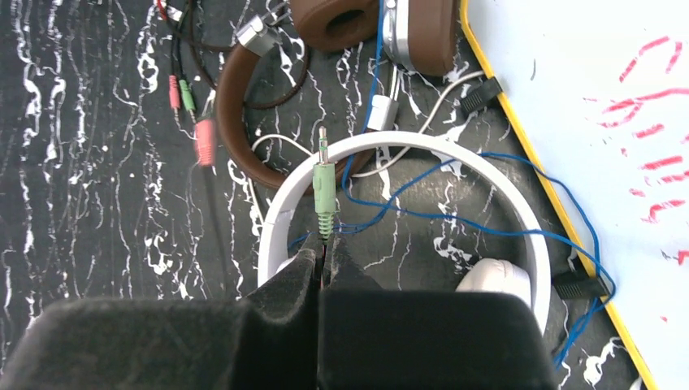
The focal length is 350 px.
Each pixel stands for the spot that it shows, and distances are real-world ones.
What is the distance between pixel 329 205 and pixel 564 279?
0.21 m

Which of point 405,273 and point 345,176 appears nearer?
point 345,176

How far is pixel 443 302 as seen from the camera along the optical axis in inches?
1.31

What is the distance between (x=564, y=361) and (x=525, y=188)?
0.435 feet

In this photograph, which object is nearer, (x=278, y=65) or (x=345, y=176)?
(x=345, y=176)

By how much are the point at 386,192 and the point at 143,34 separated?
1.022ft

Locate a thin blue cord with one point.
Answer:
(487, 231)

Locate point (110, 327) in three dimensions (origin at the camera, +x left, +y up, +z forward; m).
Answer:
(0.021, -0.012, 0.031)

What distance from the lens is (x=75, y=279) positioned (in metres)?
0.39

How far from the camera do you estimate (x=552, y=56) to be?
0.21m

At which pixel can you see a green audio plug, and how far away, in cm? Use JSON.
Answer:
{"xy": [323, 191], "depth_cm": 13.5}

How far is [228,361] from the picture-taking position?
32 millimetres

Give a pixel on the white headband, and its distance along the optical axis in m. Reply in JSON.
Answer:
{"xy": [406, 140], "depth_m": 0.226}

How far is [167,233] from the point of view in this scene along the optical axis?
1.183 feet

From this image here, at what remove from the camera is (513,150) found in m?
0.27

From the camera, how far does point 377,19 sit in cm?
27.2

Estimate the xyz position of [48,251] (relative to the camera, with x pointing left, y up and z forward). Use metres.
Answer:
(0.345, -0.062, 0.405)

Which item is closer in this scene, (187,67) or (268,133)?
(268,133)

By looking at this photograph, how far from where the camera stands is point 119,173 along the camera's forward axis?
0.38 m

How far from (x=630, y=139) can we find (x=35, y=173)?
56.8cm
